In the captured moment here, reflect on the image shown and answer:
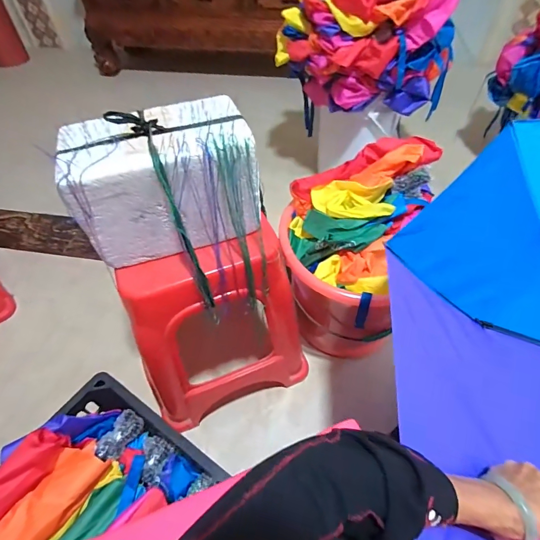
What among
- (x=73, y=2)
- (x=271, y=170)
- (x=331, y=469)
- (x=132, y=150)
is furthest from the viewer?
(x=73, y=2)

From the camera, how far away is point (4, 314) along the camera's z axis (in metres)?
1.07

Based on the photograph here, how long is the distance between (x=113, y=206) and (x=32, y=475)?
43.5cm

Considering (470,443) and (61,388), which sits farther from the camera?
(61,388)

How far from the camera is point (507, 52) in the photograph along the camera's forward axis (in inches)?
47.58

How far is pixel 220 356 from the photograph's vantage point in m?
0.93

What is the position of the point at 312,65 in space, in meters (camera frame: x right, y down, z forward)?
(0.130, -0.622, 1.069)

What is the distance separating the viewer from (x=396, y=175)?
82.1 centimetres

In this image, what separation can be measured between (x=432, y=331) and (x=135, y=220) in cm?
46.5

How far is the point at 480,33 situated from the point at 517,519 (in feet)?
7.88

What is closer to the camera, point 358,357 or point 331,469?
point 331,469

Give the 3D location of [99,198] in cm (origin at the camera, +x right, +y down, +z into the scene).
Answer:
(-23.7, -9.9, 48.9)

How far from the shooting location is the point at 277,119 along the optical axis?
66.09 inches

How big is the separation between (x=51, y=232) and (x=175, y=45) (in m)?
1.21

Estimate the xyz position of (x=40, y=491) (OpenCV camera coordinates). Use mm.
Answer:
(-357, 344, 545)

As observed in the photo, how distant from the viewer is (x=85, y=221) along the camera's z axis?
505 millimetres

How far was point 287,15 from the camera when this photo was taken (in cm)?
105.5

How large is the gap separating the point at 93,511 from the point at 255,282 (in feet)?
1.46

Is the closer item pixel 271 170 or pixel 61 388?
pixel 61 388

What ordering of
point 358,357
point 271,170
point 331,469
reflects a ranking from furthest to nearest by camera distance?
point 271,170 → point 358,357 → point 331,469

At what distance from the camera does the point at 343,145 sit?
4.557 feet

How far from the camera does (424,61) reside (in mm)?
999

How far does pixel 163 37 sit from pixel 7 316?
5.192 ft
